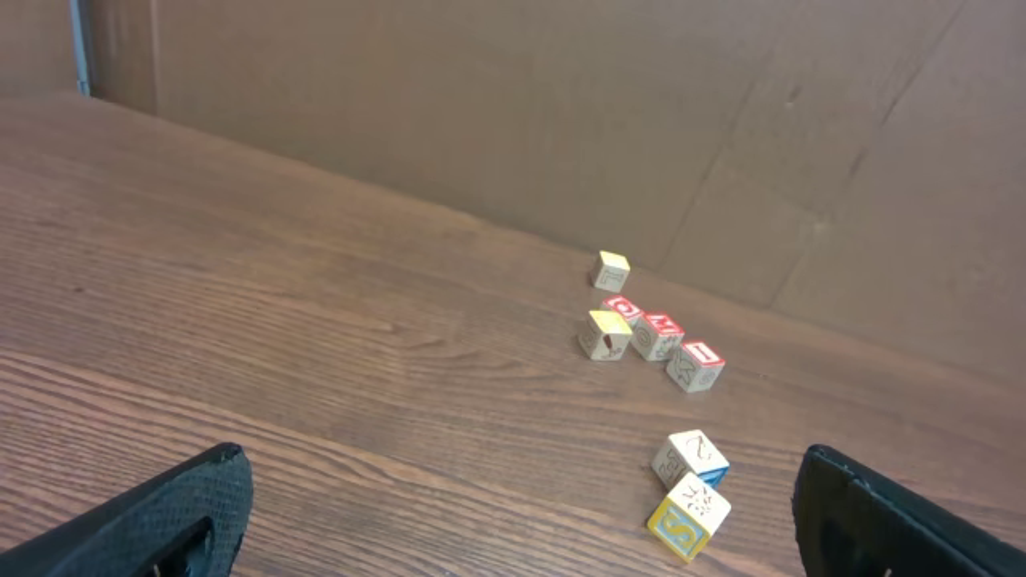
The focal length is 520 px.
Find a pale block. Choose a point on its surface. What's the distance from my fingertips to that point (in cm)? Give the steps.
Where the fingertips would meet: pixel (509, 474), depth ~ 9.5 cm
Pale block: pixel (690, 454), depth ~ 32.5 cm
Forward = object depth - fingertip depth = 32.5 - 9.5 = 23.0 cm
Right of the fingertips ~ 11.0 cm
Down from the fingertips ~ 6.9 cm
Straight-line distance = sqrt(forward**2 + right**2 + down**2) = sqrt(23.0**2 + 11.0**2 + 6.9**2) = 26.4 cm
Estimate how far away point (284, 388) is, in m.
0.32
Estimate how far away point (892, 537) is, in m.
0.07
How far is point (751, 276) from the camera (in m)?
0.62
